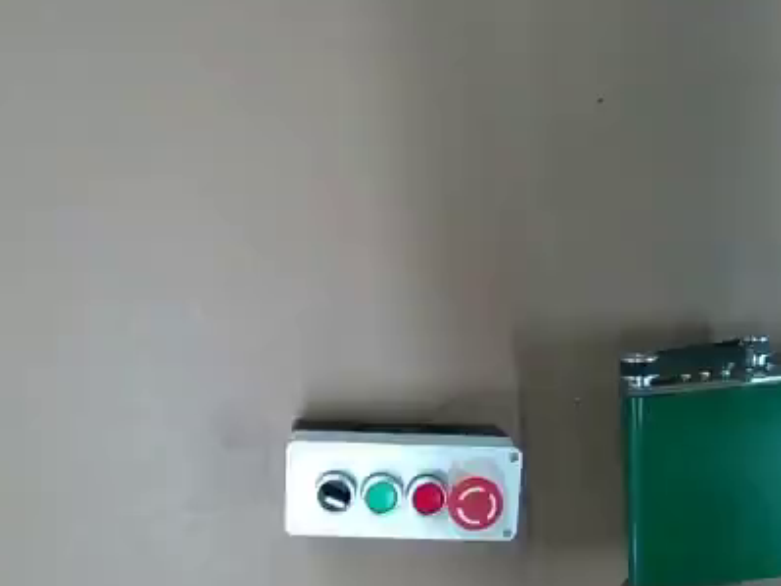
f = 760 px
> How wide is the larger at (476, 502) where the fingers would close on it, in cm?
4 cm
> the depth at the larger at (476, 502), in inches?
21 in
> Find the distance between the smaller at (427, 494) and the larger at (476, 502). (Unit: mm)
35 mm
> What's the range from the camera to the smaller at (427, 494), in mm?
540 mm
